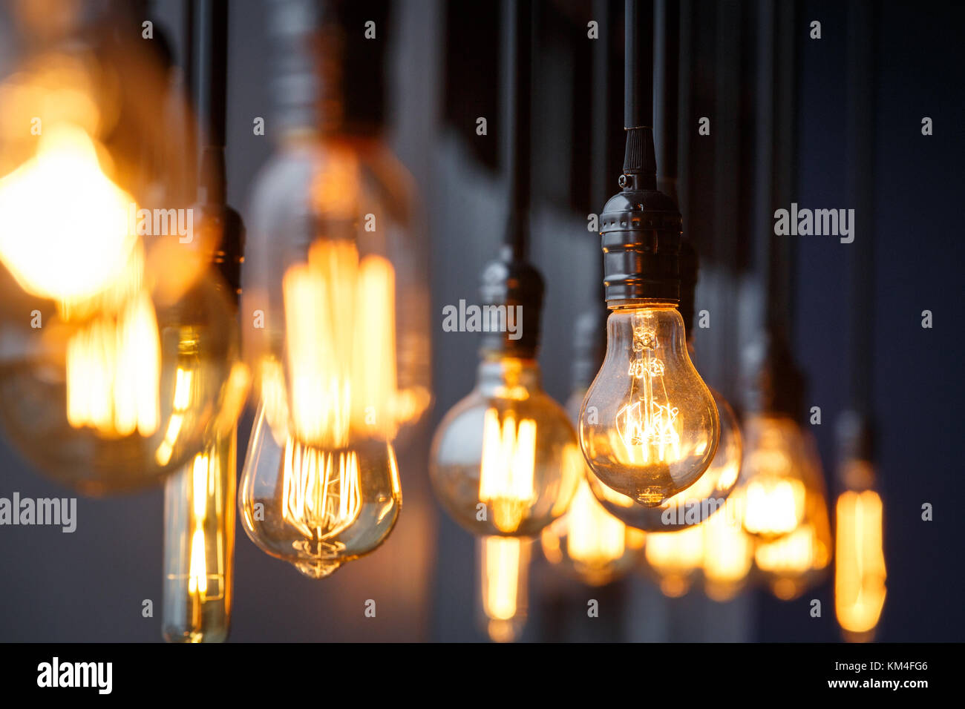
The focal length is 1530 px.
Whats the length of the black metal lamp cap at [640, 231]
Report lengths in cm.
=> 7.3 centimeters, roughly.
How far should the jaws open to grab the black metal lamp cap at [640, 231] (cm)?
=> Best guess: 3.5 centimeters.
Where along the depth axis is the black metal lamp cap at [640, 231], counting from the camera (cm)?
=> The black metal lamp cap at [640, 231] sits about 65.7 centimeters away.
